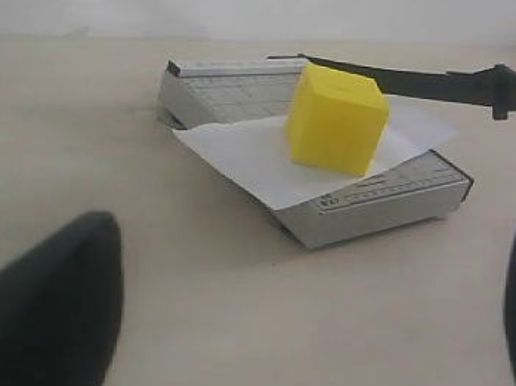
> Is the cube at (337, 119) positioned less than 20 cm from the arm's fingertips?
no
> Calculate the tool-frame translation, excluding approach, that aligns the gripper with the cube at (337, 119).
right by 2.0 cm and down by 12.9 cm
